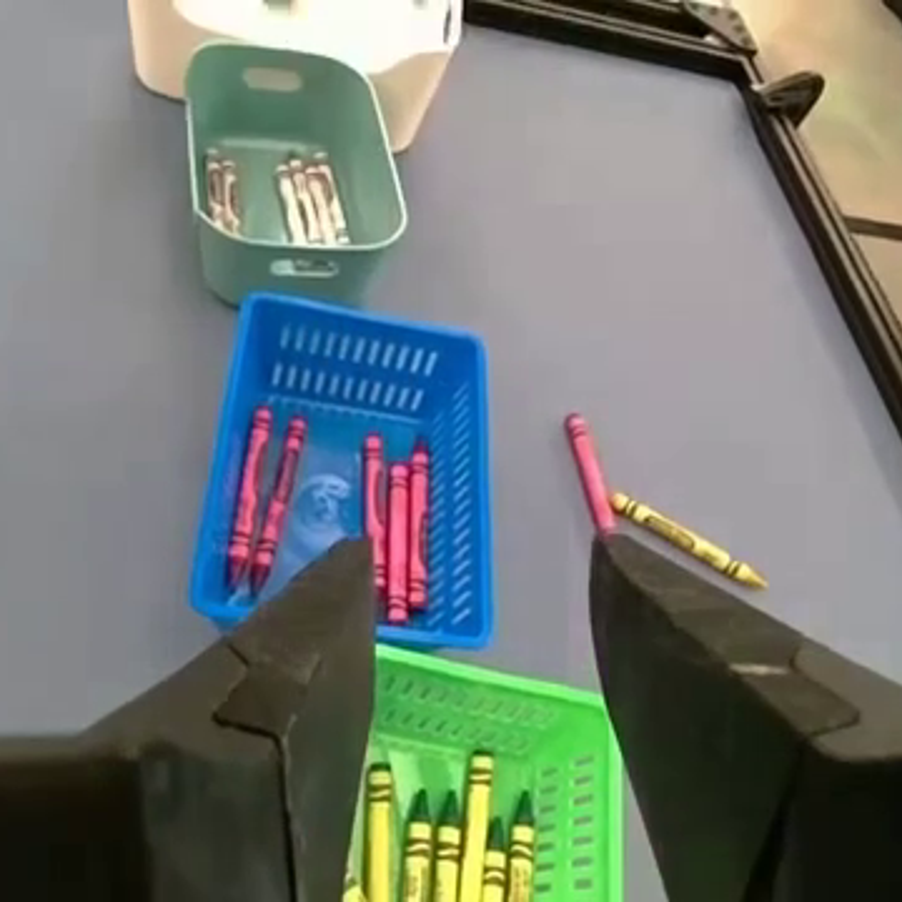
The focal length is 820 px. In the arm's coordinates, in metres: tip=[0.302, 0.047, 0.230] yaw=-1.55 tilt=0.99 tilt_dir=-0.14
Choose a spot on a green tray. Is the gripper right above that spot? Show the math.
Green tray: pixel (469, 777)
Spot straight below the gripper: (287, 857)
Gap right in the image ≈ 0.069 m
Gap up in the image ≈ 0.030 m
Image right, in the arm's axes = (cos(yaw), sin(yaw)) = (cos(-1.55), sin(-1.55)) = (0.021, -1.000)
Image up, in the arm's axes = (-sin(yaw), cos(yaw)) = (1.000, 0.021)
Move = gap right * image right + gap up * image up = 0.069 * (0.021, -1.000) + 0.030 * (1.000, 0.021) = (0.031, -0.068) m
Target = tip + move = (0.302, 0.047) + (0.031, -0.068) = (0.333, -0.021) m
Distance to move = sqrt(0.031^2 + (-0.068)^2) = 0.075 m
Lined up (within 0.02 m)? 0.075 >= 0.02, so no
